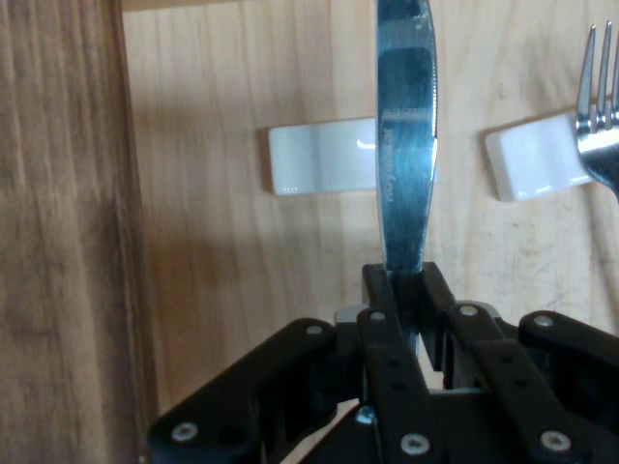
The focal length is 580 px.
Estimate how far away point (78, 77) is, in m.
0.17
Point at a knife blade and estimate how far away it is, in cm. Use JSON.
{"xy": [404, 29], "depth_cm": 16.3}
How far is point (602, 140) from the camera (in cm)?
24.0
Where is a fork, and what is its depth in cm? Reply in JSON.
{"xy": [598, 120], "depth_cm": 23.8}
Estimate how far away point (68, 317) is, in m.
0.17
